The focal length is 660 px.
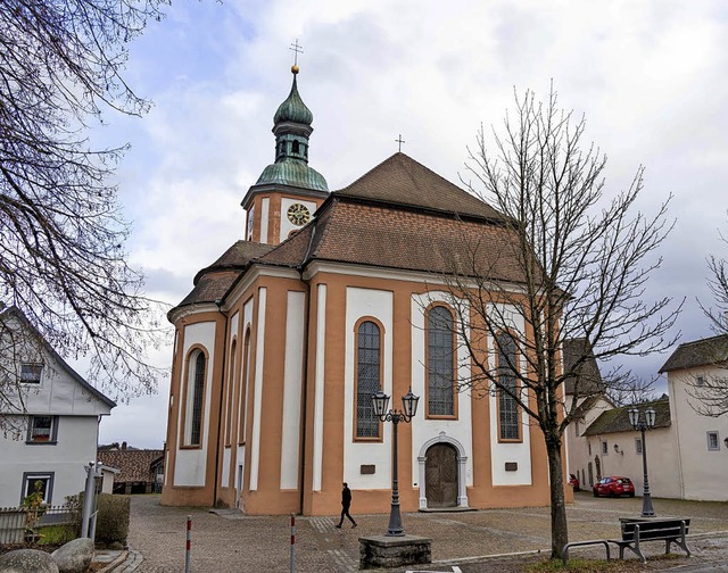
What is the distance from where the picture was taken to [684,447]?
32438 mm

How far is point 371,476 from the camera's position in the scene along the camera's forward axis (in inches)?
902

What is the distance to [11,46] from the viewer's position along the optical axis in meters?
6.56

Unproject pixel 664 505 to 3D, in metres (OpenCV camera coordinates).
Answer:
(12.99, 9.46, 28.48)

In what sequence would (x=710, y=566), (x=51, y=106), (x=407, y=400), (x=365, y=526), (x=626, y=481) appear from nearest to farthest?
1. (x=51, y=106)
2. (x=710, y=566)
3. (x=407, y=400)
4. (x=365, y=526)
5. (x=626, y=481)

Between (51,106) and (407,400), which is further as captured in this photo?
(407,400)

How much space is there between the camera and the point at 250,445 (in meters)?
23.1

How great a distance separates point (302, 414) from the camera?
23703 millimetres

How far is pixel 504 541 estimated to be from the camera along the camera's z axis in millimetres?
15016

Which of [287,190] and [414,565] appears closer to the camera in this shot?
[414,565]

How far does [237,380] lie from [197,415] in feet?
14.7

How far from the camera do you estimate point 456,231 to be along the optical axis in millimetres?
26906

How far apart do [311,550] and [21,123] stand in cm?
1051

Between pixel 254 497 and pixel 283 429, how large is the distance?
2479 millimetres

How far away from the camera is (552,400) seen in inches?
485

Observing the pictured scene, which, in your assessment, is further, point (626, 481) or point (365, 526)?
point (626, 481)

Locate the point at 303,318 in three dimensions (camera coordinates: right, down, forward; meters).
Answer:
(-2.29, 1.22, 24.81)

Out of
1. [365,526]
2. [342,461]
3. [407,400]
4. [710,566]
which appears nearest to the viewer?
[710,566]

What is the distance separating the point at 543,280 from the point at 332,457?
1190 cm

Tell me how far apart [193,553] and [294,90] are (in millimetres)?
33987

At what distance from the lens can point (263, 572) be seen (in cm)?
1151

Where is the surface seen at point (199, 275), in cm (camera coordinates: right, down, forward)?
(-871, -57, 3494)

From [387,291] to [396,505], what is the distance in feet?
41.7
